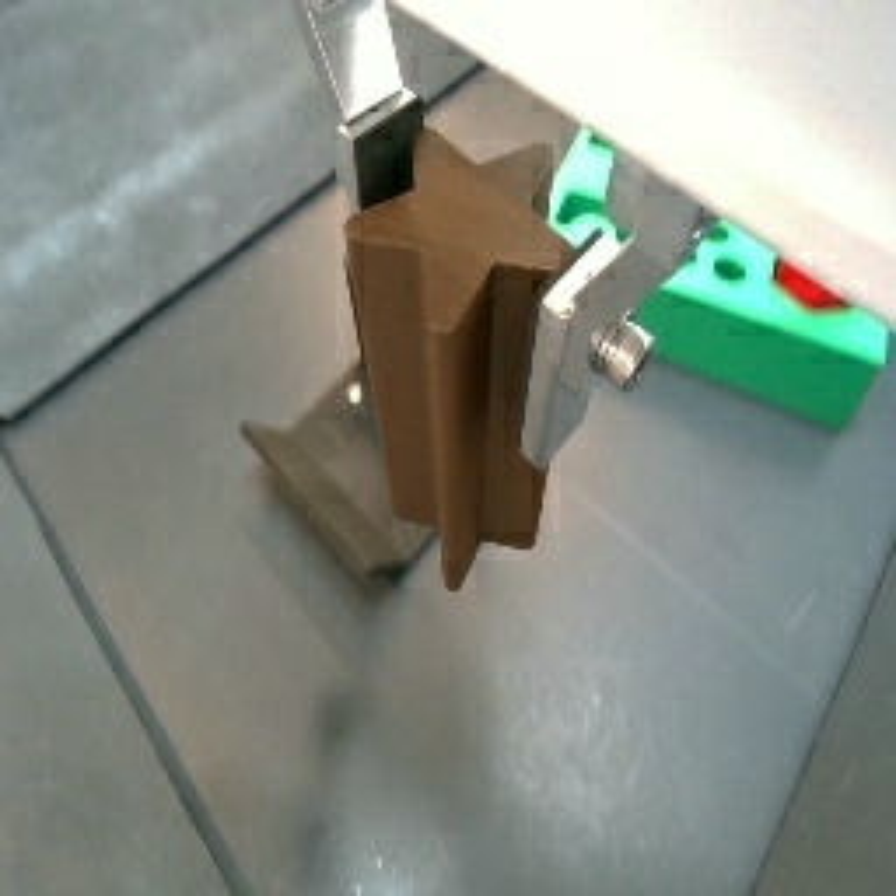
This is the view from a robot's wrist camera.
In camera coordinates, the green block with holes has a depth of 356 mm.
